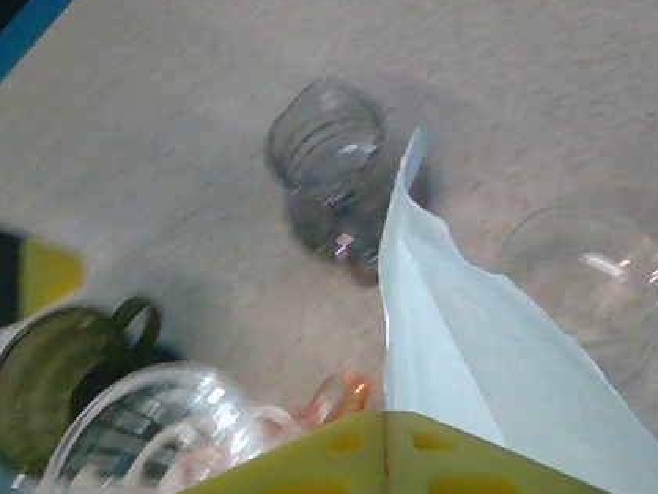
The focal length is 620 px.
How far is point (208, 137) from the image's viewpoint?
542 millimetres

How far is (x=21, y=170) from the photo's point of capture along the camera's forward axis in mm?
598

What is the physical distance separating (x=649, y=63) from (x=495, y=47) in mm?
119

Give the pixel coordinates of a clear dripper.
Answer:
(142, 446)

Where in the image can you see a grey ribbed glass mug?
[326,153]

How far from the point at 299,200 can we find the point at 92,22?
40.4 cm

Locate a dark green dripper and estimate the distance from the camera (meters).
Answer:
[54,373], 0.426 meters

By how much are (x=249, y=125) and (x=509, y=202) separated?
234mm

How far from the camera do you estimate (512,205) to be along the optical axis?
428 millimetres

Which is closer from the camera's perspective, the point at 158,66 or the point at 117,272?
the point at 117,272

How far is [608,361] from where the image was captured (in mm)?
369

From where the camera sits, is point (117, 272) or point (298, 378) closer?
point (298, 378)

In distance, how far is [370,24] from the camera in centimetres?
53.6

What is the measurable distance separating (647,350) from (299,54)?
14.65 inches

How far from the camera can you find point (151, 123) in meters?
0.570

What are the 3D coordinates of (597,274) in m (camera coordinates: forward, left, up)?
(0.391, -0.175, -0.018)

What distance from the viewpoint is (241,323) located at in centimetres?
46.1

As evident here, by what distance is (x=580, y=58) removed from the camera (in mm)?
457

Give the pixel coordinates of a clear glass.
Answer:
[589, 279]

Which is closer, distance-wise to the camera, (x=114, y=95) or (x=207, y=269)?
(x=207, y=269)

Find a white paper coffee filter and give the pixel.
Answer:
(502,340)

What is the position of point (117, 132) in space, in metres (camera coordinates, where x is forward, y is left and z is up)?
(0.579, 0.194, 0.106)
